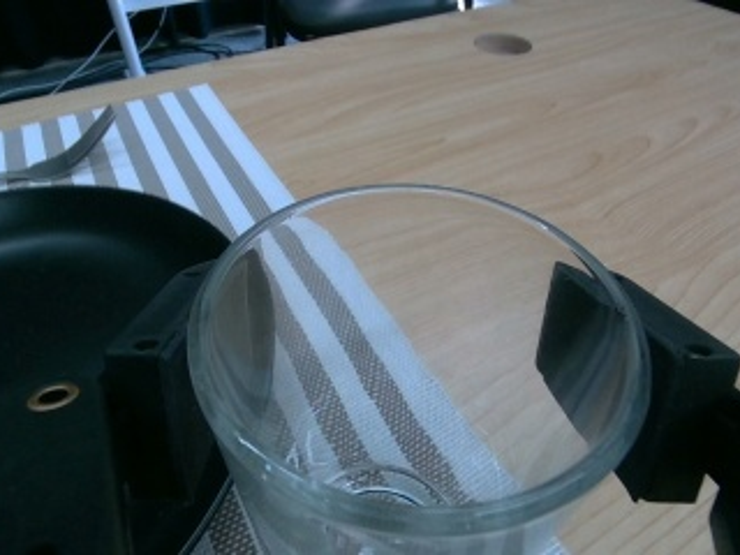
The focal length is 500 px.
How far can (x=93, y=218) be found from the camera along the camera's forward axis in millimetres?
225

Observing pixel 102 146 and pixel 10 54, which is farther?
pixel 10 54

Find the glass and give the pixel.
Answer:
(415, 371)

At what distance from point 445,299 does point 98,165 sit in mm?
253

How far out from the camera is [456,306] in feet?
0.412

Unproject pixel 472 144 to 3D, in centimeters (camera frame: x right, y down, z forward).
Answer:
(6.4, -8.2, 31.4)

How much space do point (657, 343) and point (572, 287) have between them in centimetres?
2.0

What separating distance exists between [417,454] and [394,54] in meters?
0.347

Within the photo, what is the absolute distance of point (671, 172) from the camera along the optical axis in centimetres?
29.8

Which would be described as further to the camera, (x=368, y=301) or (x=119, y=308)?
(x=119, y=308)

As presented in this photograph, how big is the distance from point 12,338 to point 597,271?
21.1 centimetres

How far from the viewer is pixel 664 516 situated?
0.528ft

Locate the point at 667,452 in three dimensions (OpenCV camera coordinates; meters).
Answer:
(0.044, 0.026, 0.076)

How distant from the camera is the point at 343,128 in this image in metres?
0.326

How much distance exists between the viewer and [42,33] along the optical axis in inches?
58.86

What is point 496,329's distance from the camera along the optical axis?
119 mm

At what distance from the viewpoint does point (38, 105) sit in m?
0.343

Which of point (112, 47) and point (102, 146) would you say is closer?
point (102, 146)
